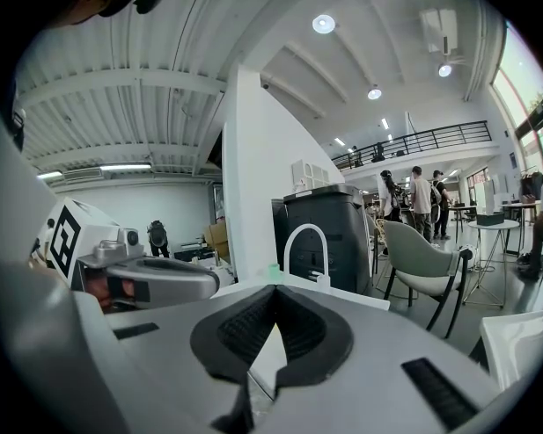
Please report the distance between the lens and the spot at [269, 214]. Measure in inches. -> About 35.8 inches.
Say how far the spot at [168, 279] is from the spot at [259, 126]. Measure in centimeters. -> 109.3 centimeters
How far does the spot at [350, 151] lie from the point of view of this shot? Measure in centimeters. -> Roughly 510.2 centimeters.
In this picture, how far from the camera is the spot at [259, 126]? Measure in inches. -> About 35.3 inches from the camera.
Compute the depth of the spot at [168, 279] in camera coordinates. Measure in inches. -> 3.5 inches.
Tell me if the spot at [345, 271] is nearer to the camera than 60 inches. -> Yes.
